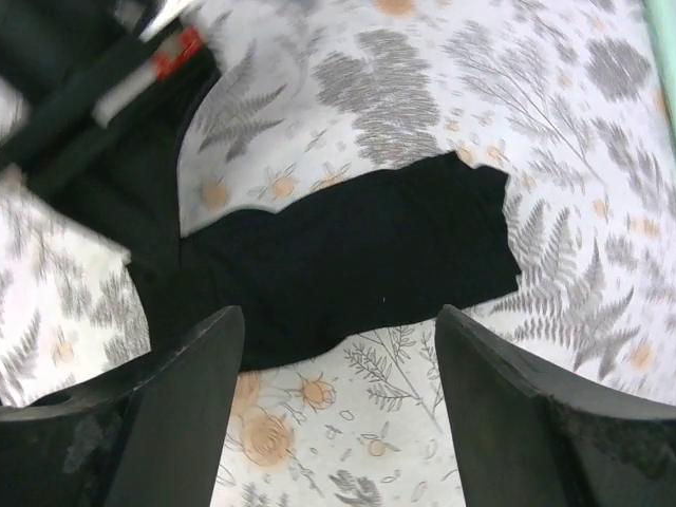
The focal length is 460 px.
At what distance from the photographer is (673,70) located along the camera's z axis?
1.232ft

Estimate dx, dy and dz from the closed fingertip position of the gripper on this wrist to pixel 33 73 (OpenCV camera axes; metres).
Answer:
(-0.111, -0.086, 0.016)

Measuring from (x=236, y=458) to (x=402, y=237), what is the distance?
166 millimetres

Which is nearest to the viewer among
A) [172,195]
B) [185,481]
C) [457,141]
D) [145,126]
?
[185,481]

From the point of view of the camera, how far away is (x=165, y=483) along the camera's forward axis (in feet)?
0.282

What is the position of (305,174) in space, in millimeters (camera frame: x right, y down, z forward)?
(-22, -53, 308)

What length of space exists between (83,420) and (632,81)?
448 mm

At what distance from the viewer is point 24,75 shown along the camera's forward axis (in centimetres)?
16.6

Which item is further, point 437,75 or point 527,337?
point 437,75

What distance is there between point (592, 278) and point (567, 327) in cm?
4.2

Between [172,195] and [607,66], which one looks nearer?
[172,195]

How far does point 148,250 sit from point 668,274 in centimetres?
35.2

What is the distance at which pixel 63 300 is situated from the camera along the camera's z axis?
10.40 inches

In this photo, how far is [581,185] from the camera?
0.338 meters

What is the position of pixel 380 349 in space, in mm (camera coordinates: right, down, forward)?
(27, 59, 283)

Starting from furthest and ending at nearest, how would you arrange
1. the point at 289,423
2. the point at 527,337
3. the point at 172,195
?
the point at 527,337, the point at 289,423, the point at 172,195

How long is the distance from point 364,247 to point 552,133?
180 mm

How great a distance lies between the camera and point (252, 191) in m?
0.299

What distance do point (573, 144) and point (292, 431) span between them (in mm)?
290

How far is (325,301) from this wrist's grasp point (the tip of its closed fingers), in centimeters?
13.5

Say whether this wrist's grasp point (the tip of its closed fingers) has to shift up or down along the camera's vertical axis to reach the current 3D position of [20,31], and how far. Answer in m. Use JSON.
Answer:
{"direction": "up", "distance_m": 0.097}

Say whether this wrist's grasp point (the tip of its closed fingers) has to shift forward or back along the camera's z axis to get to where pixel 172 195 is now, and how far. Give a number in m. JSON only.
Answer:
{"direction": "forward", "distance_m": 0.075}

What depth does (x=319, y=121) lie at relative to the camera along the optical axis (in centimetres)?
32.0

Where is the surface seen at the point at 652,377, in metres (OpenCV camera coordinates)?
(0.213, 0.084, 0.305)

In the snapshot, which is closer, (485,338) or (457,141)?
(485,338)

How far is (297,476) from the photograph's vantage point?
257 mm

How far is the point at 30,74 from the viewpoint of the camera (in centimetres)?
16.6
